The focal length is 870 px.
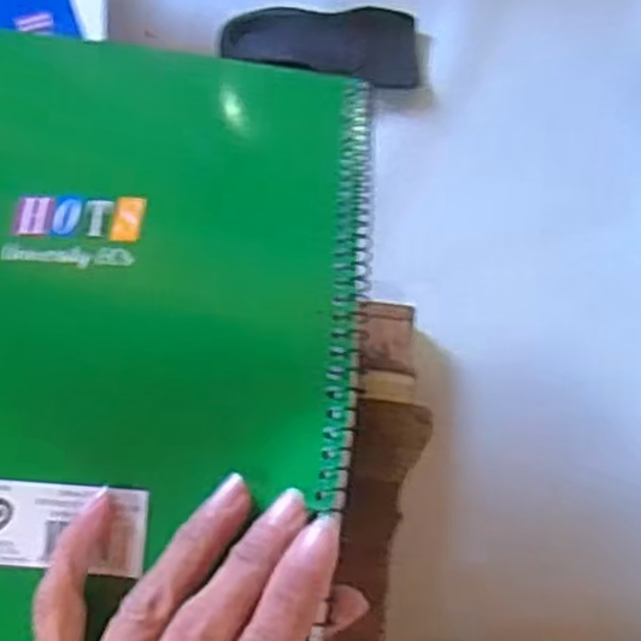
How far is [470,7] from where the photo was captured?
1.773 ft

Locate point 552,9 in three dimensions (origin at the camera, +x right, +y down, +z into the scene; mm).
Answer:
(142, -193, 541)

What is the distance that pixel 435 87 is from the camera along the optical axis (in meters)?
0.517

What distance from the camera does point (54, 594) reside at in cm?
25.8

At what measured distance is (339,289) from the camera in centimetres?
28.7

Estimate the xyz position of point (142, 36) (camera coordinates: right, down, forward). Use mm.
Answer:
(-110, -175, 520)

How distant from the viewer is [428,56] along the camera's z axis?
523mm

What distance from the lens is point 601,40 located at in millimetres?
527

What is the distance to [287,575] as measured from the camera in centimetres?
23.7

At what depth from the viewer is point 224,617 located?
0.774ft

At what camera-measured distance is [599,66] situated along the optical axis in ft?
1.697

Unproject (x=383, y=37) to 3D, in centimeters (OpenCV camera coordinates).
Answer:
(3.7, -17.0, 51.7)
